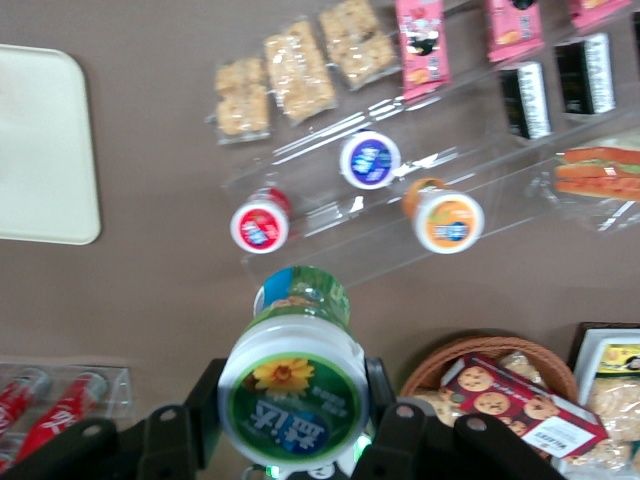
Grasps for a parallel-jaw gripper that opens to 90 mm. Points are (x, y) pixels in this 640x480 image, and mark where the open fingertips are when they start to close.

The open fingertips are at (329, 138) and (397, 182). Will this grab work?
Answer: No

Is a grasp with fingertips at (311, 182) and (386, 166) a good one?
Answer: No

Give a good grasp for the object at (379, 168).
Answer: [[338, 180], [395, 133]]

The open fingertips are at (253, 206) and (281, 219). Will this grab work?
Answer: No

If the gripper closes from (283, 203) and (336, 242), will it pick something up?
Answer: No

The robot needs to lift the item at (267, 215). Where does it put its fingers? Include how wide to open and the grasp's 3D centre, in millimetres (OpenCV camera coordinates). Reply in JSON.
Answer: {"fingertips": [[231, 203], [295, 236]], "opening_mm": 79, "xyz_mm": [-67, -23, 427]}

